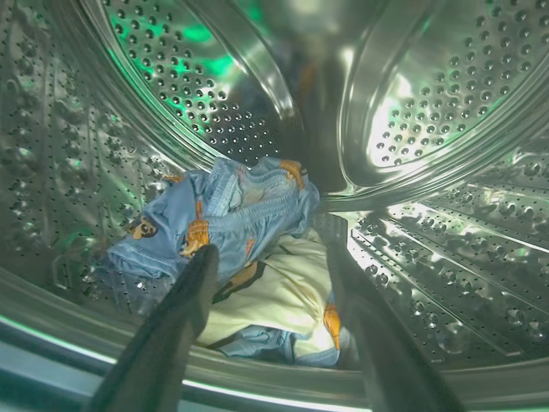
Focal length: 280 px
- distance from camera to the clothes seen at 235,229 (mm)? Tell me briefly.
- The depth of the clothes seen at 235,229 is 259 millimeters.
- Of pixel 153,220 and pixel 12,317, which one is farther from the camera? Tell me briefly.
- From the camera's viewpoint, the farther of pixel 12,317 and pixel 153,220 is pixel 153,220.
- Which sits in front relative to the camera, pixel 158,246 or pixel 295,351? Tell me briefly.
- Looking at pixel 158,246 and pixel 295,351, what sits nearer the lens is pixel 295,351.
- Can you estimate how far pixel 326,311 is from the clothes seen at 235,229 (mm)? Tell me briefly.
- The straight-line distance between the clothes seen at 235,229 and pixel 326,311 is 107 millimeters.
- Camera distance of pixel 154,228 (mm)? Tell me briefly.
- Measured from the camera, pixel 154,228 is 281 millimeters away.
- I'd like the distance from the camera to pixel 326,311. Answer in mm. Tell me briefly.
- Pixel 326,311 sits 206 millimeters from the camera.
